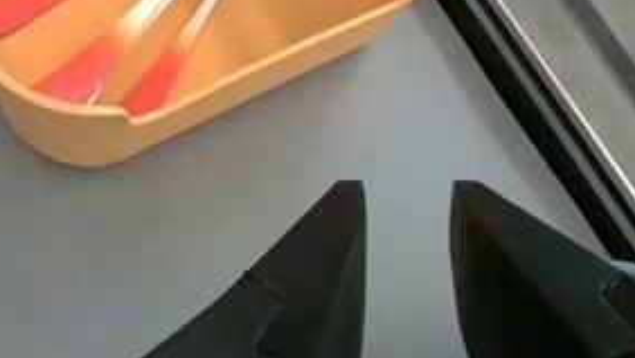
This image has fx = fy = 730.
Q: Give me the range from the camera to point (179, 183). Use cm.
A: Point (179, 183) sits about 30.2 cm away.
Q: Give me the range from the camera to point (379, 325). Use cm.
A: Point (379, 325) sits about 30.3 cm away.
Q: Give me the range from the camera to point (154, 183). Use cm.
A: Point (154, 183) sits about 29.8 cm away.
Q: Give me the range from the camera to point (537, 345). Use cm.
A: Point (537, 345) sits about 7.8 cm away.
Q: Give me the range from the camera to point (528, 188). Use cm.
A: Point (528, 188) sits about 35.1 cm away.
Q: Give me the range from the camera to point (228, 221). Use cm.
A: Point (228, 221) sits about 30.2 cm away.
